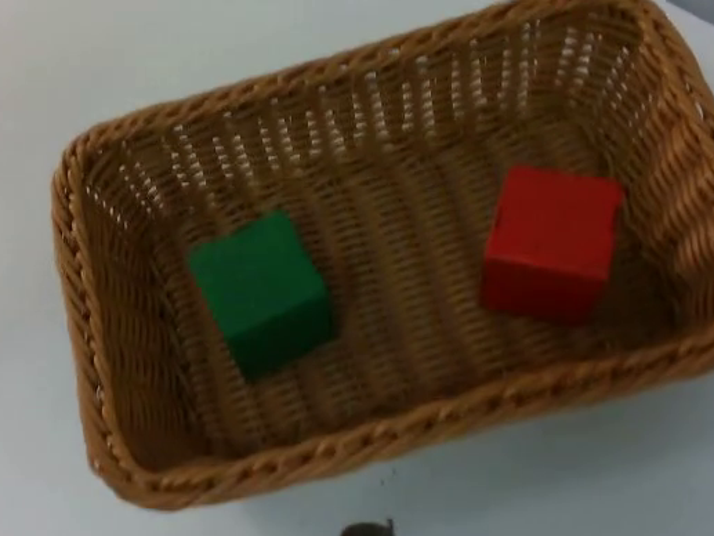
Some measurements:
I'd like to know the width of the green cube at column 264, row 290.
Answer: 0.047m
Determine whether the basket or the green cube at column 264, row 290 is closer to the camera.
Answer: The green cube
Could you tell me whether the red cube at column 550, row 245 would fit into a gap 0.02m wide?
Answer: No
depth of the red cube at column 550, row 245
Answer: 0.350m
